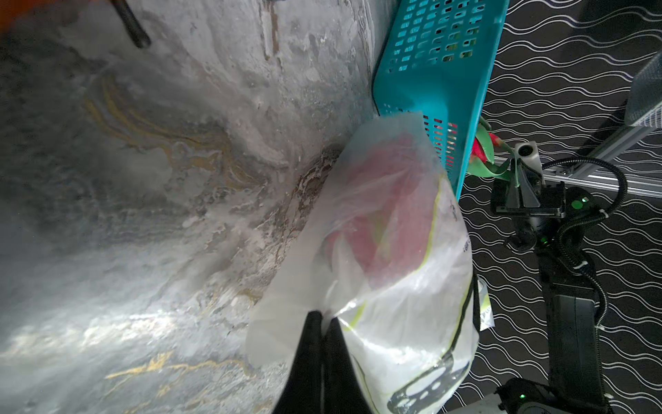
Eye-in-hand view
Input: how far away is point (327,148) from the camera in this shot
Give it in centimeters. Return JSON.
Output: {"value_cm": 20.3}
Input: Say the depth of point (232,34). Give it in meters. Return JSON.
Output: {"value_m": 0.109}
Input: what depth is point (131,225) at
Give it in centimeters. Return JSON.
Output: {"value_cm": 9.0}
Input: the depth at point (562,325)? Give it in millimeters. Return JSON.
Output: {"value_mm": 400}
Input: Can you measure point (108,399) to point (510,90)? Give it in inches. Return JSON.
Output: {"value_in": 30.4}
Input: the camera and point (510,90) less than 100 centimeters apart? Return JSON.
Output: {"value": true}
